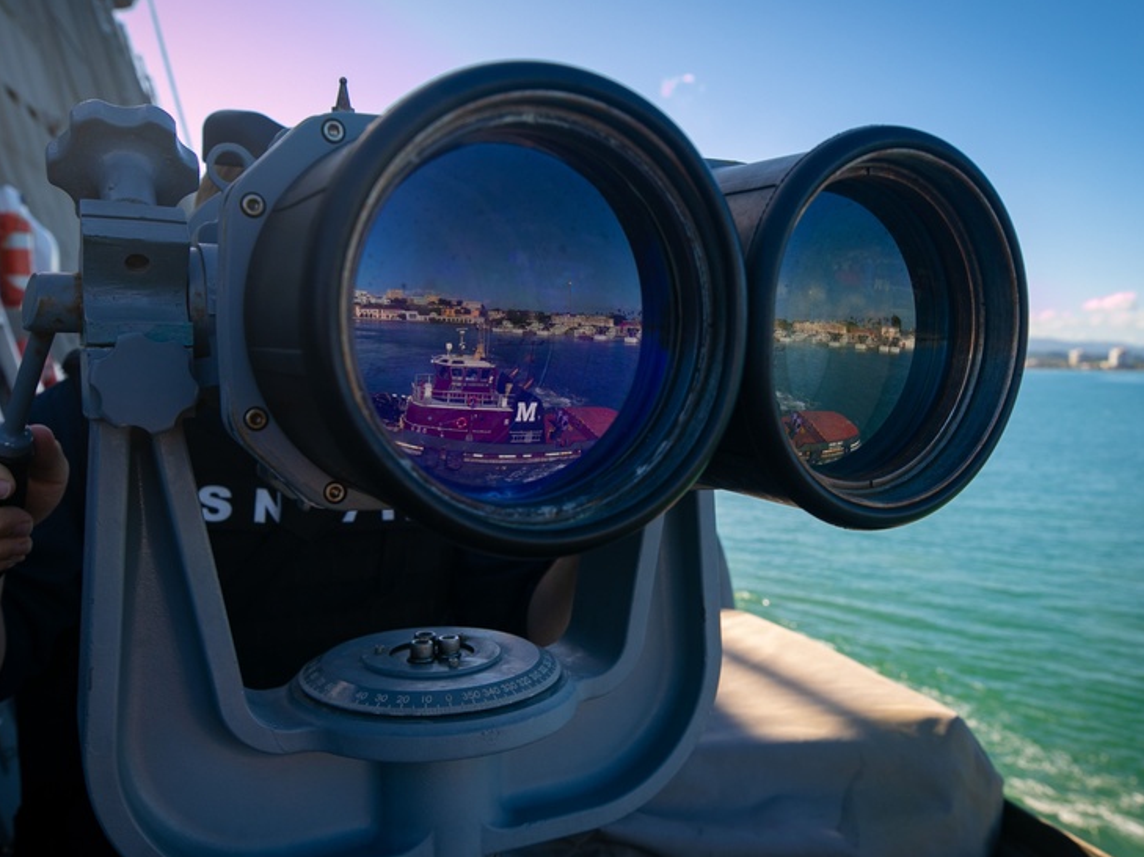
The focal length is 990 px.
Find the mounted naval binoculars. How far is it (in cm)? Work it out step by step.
Position in the image: (576, 308)
Endpoints: (27, 308), (1023, 347)
Size in the image = sqrt((1023 - 27)^2 + (347 - 308)^2) = 997 px
Actual size: about 35.2 cm
Depth = focal length * actual size / size in the image = 990 * 35.2 / 997 = 35.0 cm
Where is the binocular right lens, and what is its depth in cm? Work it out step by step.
Position in the image: (871, 328)
Endpoints: (852, 526), (890, 127)
Size in the image = sqrt((890 - 852)^2 + (526 - 127)^2) = 401 px
Actual size: about 16.4 cm
Depth = focal length * actual size / size in the image = 990 * 16.4 / 401 = 40.5 cm
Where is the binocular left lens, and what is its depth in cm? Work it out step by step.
Position in the image: (504, 309)
Endpoints: (250, 277), (739, 338)
Size in the image = sqrt((739 - 250)^2 + (338 - 277)^2) = 493 px
Actual size: about 16.9 cm
Depth = focal length * actual size / size in the image = 990 * 16.9 / 493 = 33.9 cm
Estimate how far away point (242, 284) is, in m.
0.340
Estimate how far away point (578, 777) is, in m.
0.469
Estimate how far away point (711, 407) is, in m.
0.343
